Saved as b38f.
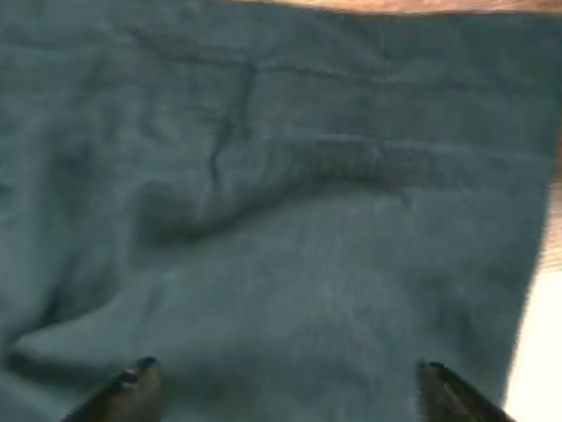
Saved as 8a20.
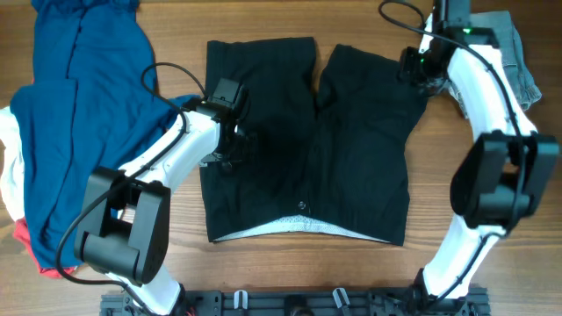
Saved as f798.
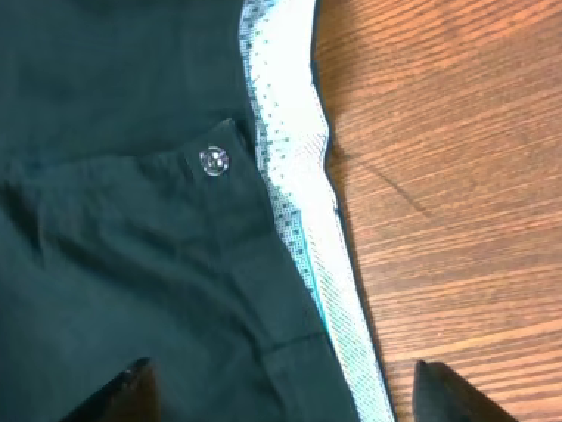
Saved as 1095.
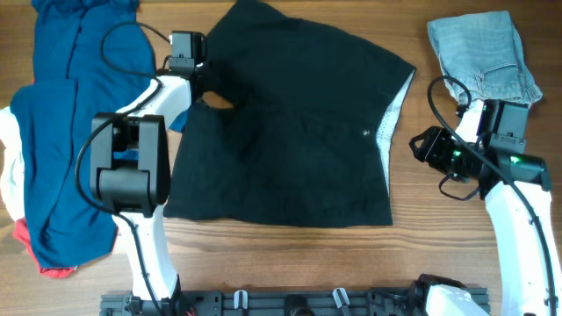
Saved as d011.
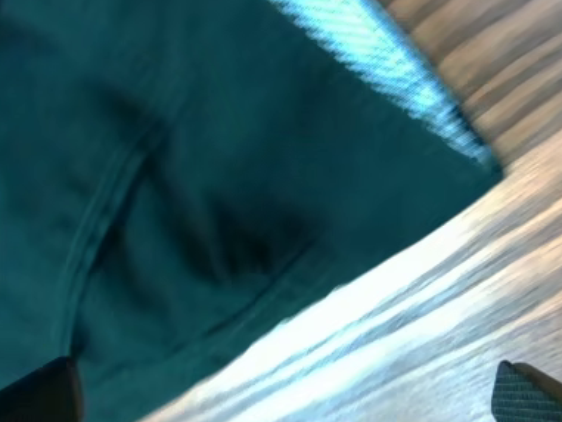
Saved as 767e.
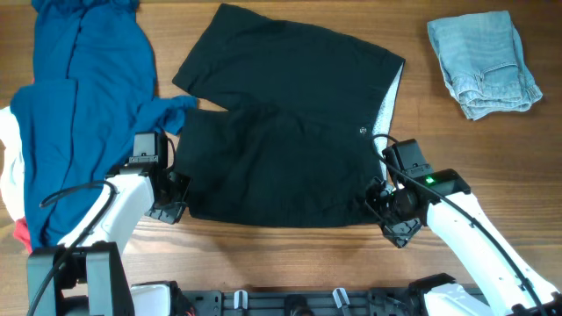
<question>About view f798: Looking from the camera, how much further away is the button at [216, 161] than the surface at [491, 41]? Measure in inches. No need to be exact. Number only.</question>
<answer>2</answer>
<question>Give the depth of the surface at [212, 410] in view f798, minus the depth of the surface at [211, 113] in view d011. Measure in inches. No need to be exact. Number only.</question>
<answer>6</answer>
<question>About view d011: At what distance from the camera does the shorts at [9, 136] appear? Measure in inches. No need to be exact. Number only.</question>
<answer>5</answer>
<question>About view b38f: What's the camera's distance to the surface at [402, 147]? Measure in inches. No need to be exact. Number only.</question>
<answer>7</answer>
